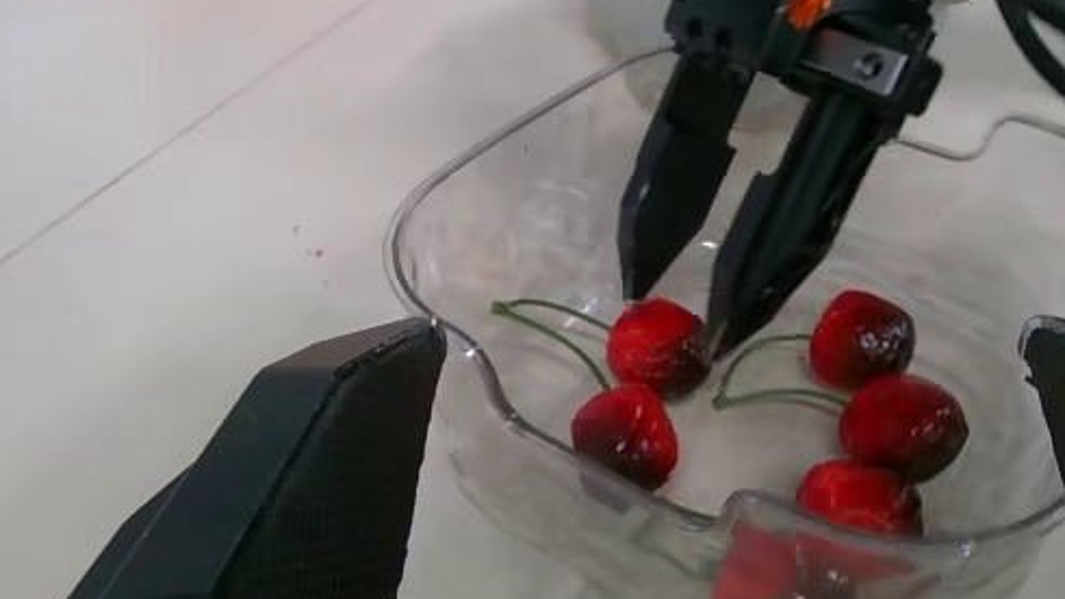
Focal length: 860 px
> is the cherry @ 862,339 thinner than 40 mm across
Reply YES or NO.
YES
